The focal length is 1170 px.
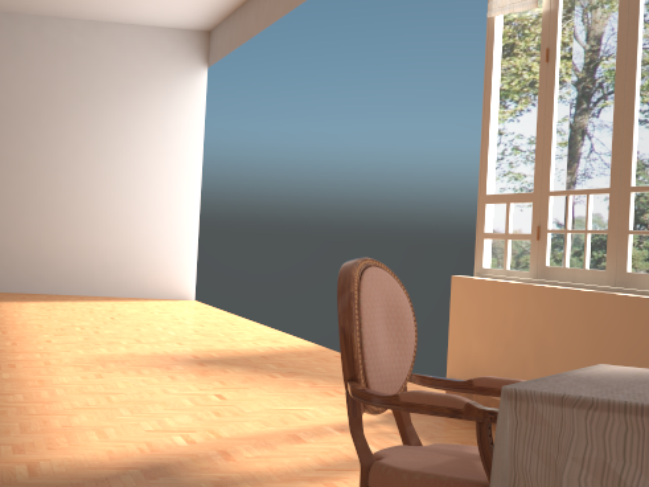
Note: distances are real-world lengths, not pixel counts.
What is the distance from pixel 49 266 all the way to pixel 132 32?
362 cm

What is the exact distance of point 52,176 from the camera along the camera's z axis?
1669 centimetres

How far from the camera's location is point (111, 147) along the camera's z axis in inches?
666

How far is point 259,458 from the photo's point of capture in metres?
5.18

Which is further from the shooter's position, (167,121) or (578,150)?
(167,121)

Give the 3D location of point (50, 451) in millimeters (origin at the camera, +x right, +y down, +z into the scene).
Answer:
(-1180, 897, 5016)

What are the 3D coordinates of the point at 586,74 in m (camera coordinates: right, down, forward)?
(1.37, -0.89, 6.23)

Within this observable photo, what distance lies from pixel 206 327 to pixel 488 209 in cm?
560

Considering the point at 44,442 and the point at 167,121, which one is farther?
the point at 167,121

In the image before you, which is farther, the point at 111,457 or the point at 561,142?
the point at 561,142

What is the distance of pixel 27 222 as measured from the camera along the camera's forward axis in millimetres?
16599

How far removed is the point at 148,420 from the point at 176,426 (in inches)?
8.7

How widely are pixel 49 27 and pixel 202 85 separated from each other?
2.38 meters

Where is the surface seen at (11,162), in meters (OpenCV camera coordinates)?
(-4.48, -1.16, 16.52)

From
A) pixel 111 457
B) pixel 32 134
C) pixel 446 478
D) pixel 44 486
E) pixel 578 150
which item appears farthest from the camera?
pixel 32 134

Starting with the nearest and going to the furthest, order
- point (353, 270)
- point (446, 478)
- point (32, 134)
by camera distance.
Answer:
point (446, 478), point (353, 270), point (32, 134)

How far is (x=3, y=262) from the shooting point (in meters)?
16.5

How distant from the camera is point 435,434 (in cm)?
615

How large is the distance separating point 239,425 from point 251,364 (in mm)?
2943

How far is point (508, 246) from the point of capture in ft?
23.0

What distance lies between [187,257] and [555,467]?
15.0 metres

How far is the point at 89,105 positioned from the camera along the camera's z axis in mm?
16821

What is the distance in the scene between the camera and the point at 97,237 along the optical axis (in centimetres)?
1688
